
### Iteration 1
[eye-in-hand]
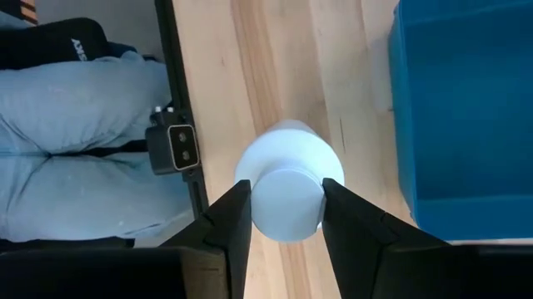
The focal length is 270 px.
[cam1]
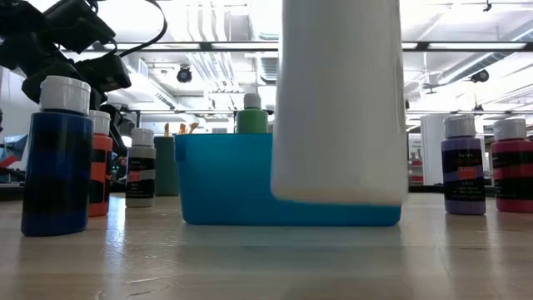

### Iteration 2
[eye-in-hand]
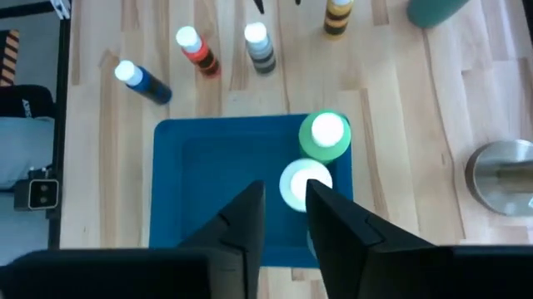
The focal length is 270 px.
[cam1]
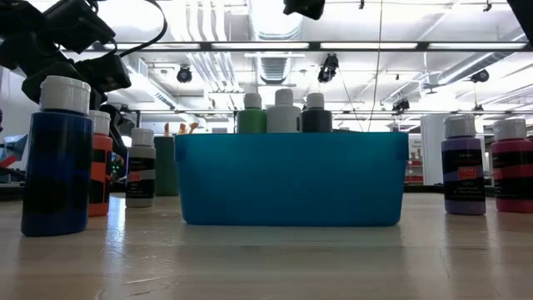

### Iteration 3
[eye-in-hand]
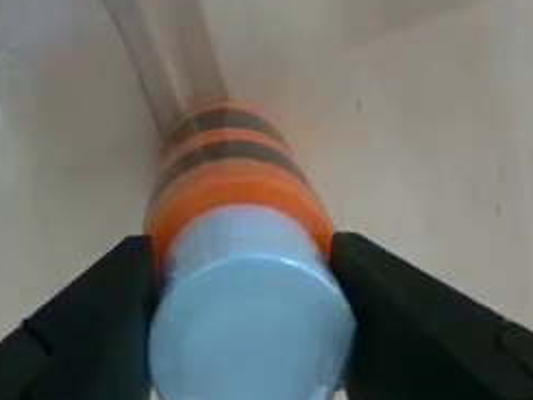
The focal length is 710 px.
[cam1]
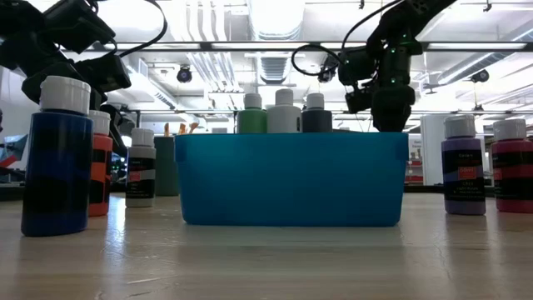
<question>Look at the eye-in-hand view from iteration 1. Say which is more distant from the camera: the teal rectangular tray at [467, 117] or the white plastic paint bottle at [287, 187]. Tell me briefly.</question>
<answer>The more distant is the teal rectangular tray.</answer>
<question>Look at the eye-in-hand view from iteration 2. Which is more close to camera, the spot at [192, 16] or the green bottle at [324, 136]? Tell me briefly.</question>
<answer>It's the green bottle at [324, 136].</answer>
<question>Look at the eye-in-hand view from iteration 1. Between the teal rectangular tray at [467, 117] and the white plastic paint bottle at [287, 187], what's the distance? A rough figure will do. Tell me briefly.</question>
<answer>Approximately 9 in.</answer>
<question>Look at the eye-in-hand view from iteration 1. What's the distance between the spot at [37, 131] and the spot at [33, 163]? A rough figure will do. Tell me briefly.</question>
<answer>I get 3 in.</answer>
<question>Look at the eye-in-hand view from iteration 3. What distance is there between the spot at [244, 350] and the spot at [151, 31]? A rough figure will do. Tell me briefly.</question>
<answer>Looks like 4 in.</answer>
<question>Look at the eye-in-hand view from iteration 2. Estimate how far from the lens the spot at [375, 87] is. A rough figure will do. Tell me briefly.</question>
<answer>Roughly 16 in.</answer>
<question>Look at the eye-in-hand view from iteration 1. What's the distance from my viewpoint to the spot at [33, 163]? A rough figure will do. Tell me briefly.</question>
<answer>Depth: 23 in.</answer>
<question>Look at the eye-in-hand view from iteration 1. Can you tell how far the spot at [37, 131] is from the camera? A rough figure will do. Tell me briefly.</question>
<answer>23 in, roughly.</answer>
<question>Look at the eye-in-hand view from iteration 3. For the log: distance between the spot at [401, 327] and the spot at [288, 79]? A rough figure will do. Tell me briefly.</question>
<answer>4 in</answer>
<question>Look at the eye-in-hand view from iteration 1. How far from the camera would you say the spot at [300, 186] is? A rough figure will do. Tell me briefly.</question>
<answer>The camera is 4 in from the spot at [300, 186].</answer>
